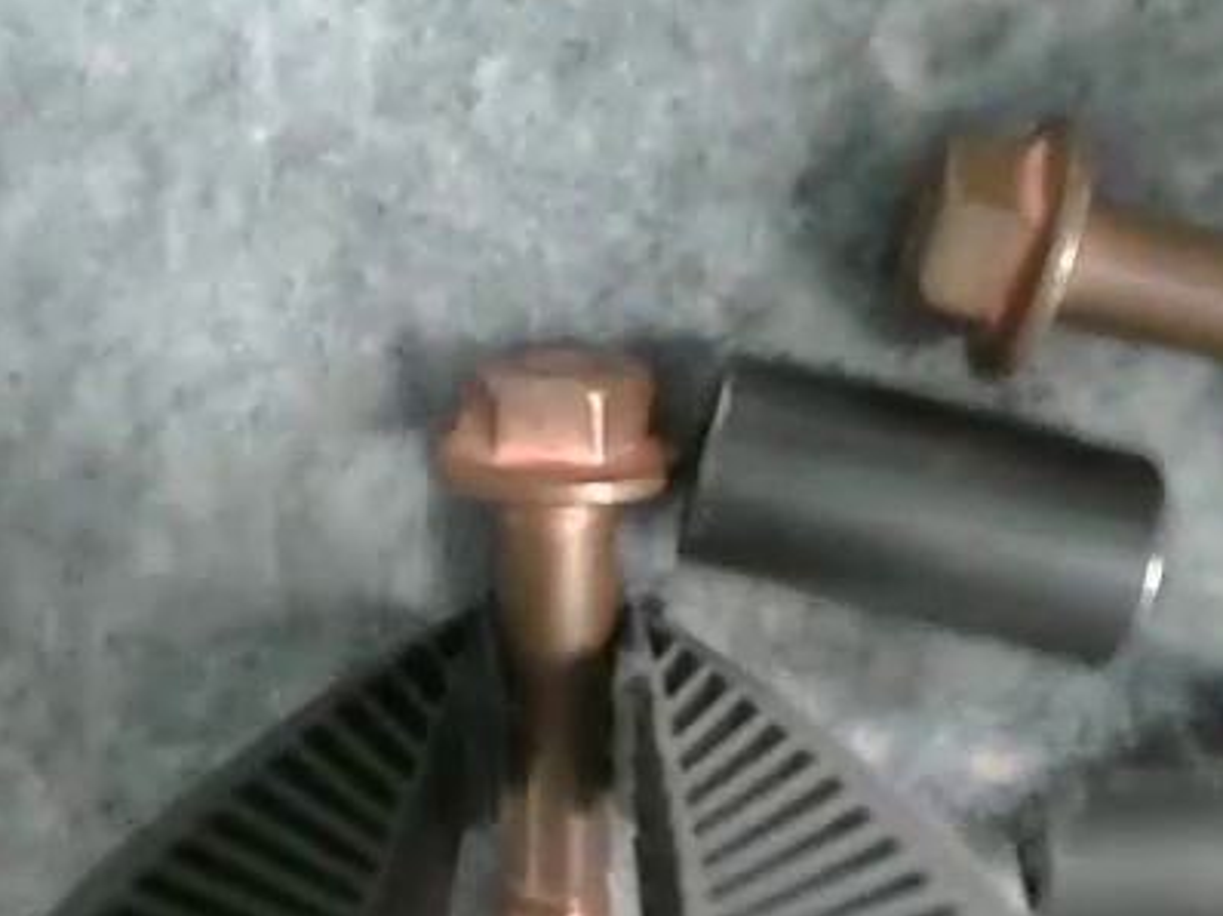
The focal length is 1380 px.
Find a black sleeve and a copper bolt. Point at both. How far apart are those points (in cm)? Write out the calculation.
Black sleeve: pixel (920, 511), depth ≈ 10.2 cm
Copper bolt: pixel (548, 769), depth ≈ 11.1 cm
Gap in the image plane ≈ 3.5 cm
Depth gap = 11.1 - 10.2 = 0.9 cm
Total distance = √(gap in the image plane² + depth gap²) = √(3.5² + 0.9²) = 3.6 cm
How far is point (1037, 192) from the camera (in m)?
0.099
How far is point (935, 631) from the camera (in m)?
0.117
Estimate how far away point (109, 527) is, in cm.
12.5
